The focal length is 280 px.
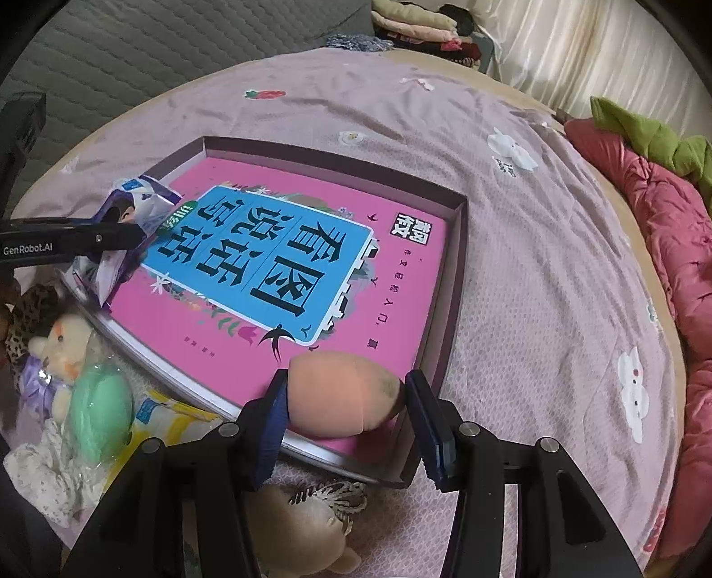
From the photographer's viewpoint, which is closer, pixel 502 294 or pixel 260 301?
pixel 260 301

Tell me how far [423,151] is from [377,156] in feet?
0.195

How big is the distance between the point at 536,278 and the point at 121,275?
13.59 inches

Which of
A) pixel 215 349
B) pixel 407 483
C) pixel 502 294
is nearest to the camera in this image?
pixel 407 483

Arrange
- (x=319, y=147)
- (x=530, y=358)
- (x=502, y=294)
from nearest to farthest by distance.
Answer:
(x=530, y=358)
(x=502, y=294)
(x=319, y=147)

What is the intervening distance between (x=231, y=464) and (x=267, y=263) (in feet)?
0.473

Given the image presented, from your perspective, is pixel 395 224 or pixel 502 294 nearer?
pixel 502 294

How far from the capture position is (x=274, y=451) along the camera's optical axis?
0.078 m

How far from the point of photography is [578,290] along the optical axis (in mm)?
208

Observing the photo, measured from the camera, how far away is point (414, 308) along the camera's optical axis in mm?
175

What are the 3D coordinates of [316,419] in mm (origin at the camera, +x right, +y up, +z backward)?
(-15, -50, -98)

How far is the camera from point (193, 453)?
6.1cm

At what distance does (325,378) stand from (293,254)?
0.366 ft

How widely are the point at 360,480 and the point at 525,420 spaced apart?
12.0cm

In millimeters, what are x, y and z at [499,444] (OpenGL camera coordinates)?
(42, -45, -64)

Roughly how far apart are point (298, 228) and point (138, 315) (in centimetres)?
13.7

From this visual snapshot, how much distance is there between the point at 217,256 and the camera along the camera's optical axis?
0.601ft

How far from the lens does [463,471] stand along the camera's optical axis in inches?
2.41

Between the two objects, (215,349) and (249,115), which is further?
(249,115)

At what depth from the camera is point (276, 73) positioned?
46.3 cm

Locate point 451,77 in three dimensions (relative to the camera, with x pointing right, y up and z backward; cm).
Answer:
(28.7, 64.2, -62.0)

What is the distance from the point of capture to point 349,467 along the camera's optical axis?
0.315 feet

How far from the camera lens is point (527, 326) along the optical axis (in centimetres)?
17.9
